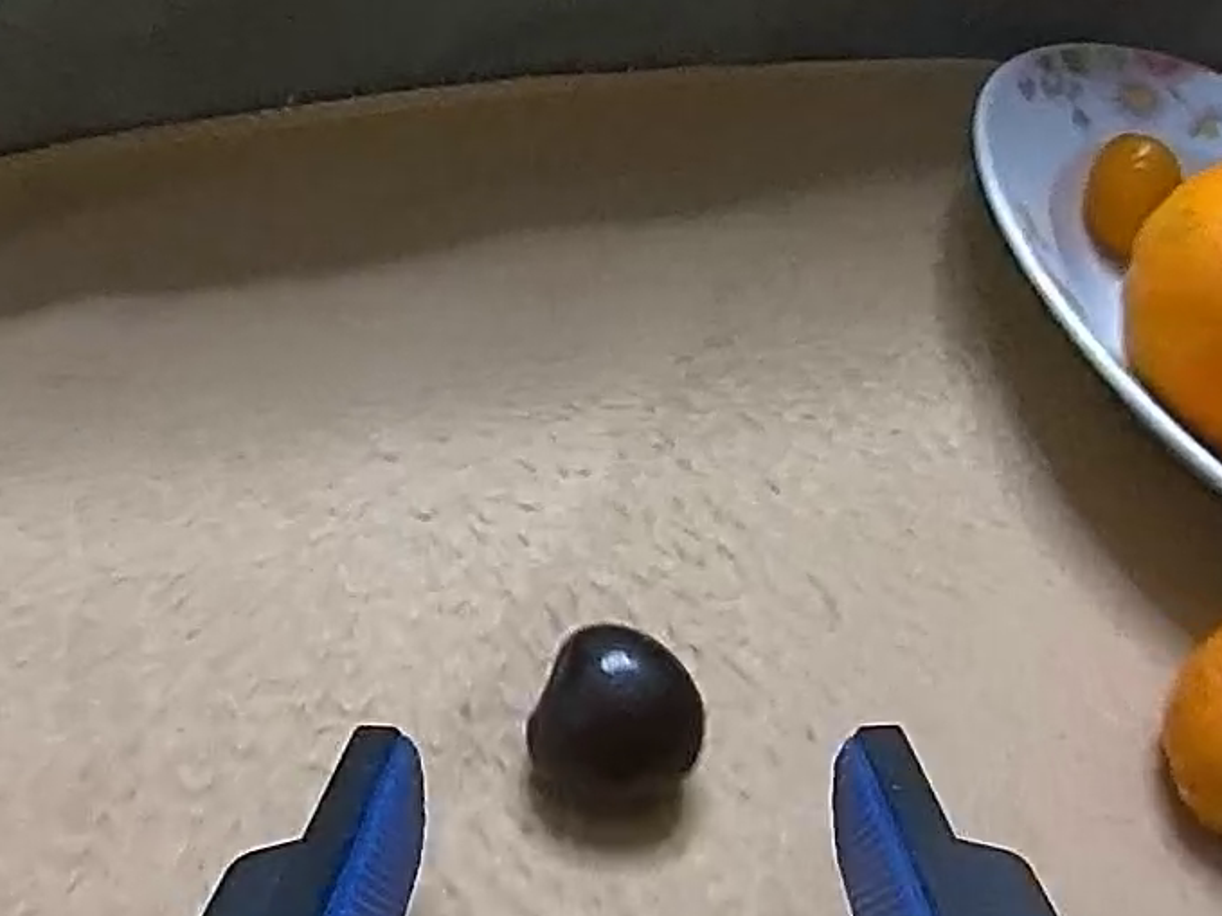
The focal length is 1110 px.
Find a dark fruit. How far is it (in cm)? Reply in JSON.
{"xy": [616, 722], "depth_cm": 13.7}
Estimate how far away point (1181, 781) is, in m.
0.15
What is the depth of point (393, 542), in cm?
16.5
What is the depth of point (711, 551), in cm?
17.5
